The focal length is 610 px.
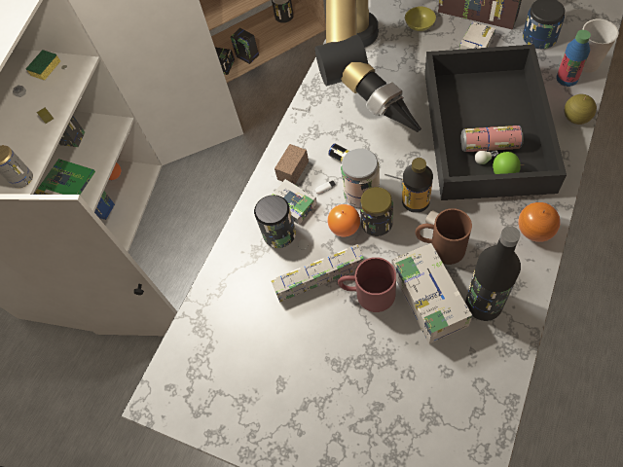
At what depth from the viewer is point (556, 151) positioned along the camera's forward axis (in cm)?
129.3

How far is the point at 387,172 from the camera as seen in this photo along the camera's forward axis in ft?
4.60

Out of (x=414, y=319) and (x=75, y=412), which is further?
(x=75, y=412)

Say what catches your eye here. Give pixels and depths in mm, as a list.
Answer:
- can (274, 221): 1244 mm
- bottle (574, 59): 1389 mm
- box (296, 199): 1361 mm

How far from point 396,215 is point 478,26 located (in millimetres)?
590

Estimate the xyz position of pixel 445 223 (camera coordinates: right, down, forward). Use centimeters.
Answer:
(28.1, -2.1, 126.1)

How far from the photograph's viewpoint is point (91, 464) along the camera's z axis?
6.538 ft

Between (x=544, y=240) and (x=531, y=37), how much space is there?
0.58 meters

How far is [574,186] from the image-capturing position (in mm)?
1332

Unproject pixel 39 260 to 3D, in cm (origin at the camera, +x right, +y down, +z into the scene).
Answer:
(-72.3, 7.1, 165.4)

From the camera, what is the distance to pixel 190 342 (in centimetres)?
125.6

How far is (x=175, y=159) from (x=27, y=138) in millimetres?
735

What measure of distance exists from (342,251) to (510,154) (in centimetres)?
43.3

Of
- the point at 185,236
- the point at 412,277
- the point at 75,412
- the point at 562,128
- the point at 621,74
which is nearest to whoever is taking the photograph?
the point at 412,277

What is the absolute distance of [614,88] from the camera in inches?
97.70

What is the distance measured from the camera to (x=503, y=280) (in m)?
1.04

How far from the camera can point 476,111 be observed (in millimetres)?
1455

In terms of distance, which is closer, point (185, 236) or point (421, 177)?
point (421, 177)
